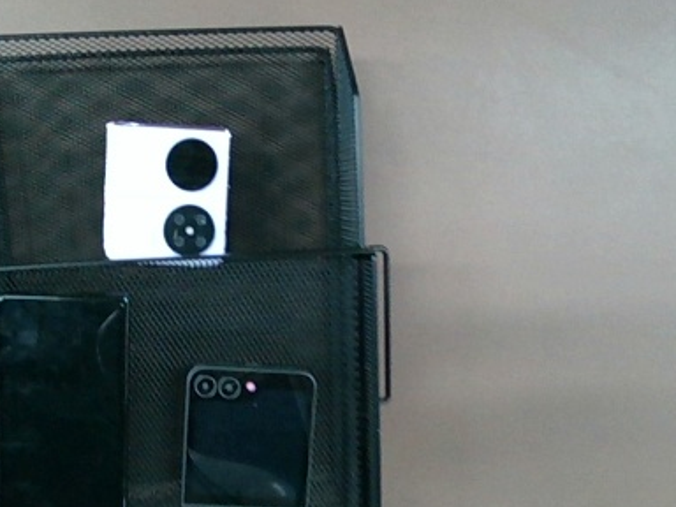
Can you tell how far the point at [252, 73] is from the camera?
49.2 cm.
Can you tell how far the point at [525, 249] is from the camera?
54.0 cm.
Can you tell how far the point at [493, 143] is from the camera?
52.9 cm.
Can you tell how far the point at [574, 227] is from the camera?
54.6 cm.
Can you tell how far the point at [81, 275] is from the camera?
36.1 cm.
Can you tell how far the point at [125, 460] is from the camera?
36.0 cm.
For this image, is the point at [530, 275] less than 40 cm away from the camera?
No.
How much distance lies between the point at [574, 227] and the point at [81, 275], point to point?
37.0 cm.
